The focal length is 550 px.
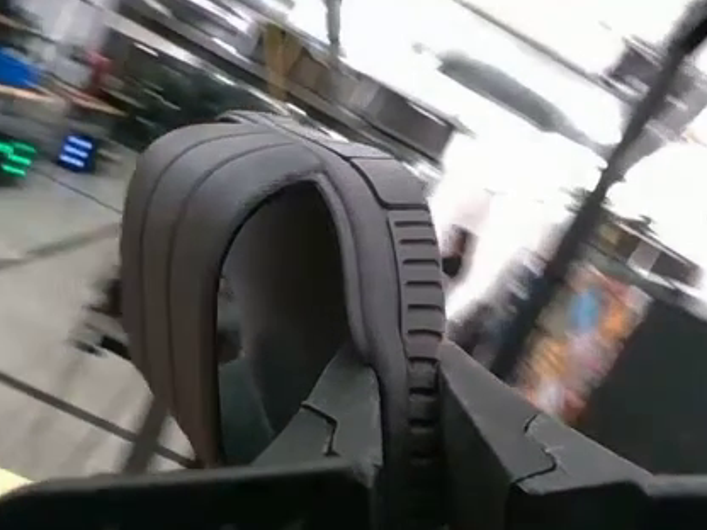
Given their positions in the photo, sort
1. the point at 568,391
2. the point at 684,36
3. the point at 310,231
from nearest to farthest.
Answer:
the point at 310,231, the point at 684,36, the point at 568,391

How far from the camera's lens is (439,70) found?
457.3 centimetres

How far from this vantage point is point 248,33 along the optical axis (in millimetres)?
4871

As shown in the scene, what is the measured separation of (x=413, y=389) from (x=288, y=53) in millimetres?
5168

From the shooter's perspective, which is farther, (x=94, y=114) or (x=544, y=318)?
(x=94, y=114)

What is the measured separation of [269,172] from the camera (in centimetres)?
11.4

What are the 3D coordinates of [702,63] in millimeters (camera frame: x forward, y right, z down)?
(663, 427, -246)

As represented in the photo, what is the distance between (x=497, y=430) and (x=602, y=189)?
689mm

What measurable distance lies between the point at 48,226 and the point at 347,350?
496.3 cm

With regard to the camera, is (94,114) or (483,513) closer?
(483,513)

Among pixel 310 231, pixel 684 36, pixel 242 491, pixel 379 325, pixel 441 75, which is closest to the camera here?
pixel 242 491

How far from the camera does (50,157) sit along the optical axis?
17.536ft

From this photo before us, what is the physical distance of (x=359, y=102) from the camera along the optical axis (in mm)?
4877

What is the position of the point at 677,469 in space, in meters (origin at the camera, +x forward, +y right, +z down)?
(2.767, 1.647, 1.043)

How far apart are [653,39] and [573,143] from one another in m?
0.97

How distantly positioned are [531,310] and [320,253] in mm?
620

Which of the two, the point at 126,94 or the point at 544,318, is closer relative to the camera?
the point at 544,318

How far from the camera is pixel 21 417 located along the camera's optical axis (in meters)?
2.31

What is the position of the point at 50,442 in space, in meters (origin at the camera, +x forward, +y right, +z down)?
(2.260, -1.250, 0.732)

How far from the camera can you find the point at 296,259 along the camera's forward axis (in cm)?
13.3

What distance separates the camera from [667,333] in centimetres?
335.9

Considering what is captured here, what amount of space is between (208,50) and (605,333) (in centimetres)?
411.8

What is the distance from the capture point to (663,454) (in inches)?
113.86
